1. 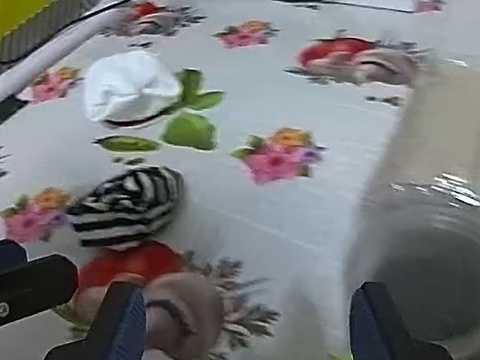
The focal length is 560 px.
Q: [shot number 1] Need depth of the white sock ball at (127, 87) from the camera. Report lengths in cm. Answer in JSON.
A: {"value_cm": 37.9}
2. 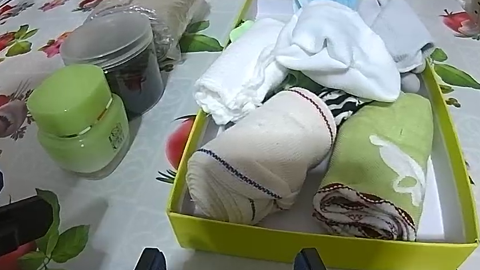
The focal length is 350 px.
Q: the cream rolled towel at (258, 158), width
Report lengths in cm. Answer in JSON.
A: {"value_cm": 4.8}
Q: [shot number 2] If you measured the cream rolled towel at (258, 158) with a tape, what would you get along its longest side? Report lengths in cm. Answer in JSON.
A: {"value_cm": 8.2}
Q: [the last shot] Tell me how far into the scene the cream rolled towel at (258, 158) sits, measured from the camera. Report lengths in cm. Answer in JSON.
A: {"value_cm": 15.8}
